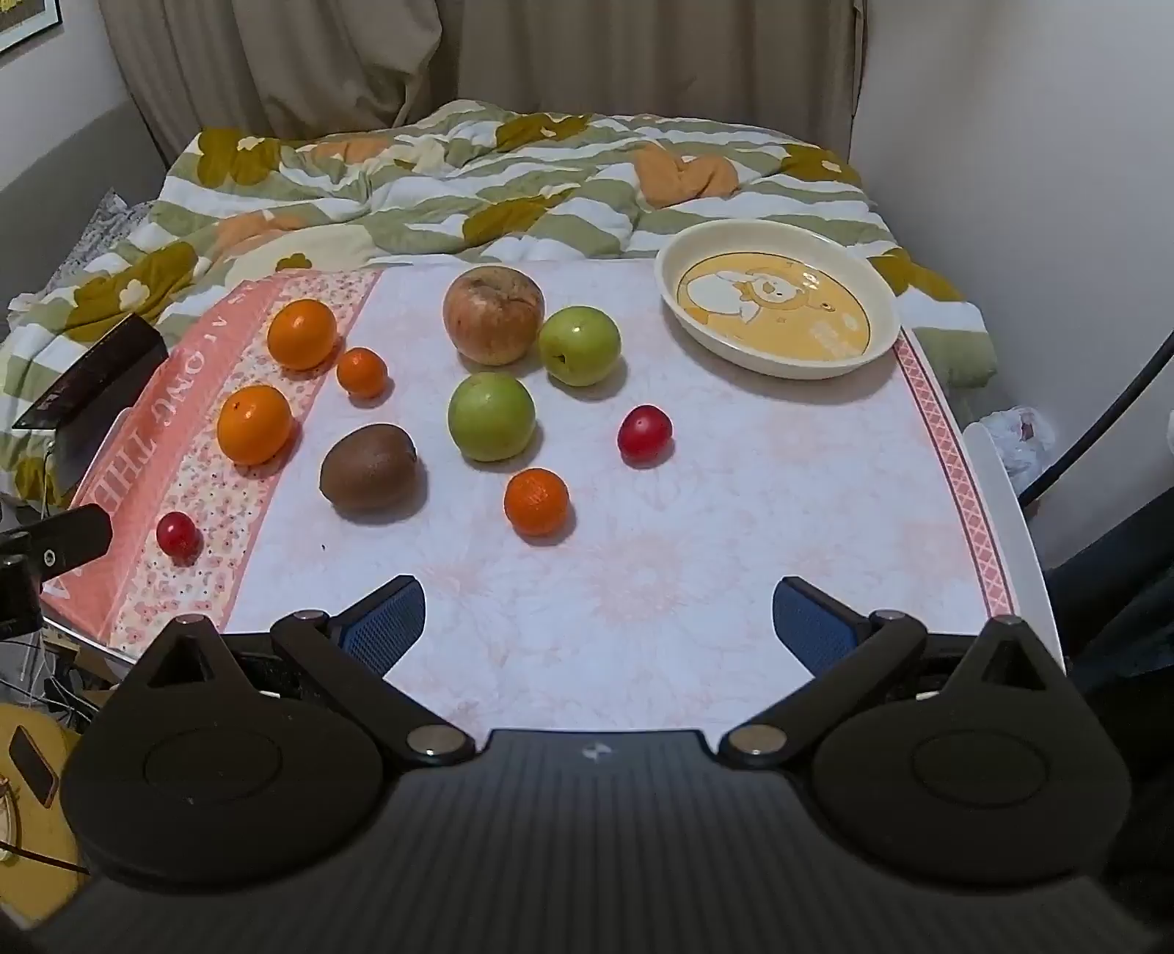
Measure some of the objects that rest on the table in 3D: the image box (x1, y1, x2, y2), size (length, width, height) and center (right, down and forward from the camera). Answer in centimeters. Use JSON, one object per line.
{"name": "orange fruit", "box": [504, 468, 569, 536], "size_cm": [3.2, 2.9, 2.8], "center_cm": [-2.7, 1.7, 29.8]}
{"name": "brown kiwi", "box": [320, 423, 418, 511], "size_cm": [5.9, 4.1, 3.7], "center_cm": [-12.7, 0.1, 30.7]}
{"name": "green apple", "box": [448, 372, 536, 462], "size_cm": [4.9, 3.8, 4.6], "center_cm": [-5.5, -2.9, 32.1]}
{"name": "red cherry tomato", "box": [617, 405, 673, 463], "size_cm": [2.8, 2.6, 2.3], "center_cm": [3.4, -2.2, 32.7]}
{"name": "green apple", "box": [538, 306, 621, 387], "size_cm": [5.1, 3.5, 4.7], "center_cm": [-0.6, -8.0, 35.5]}

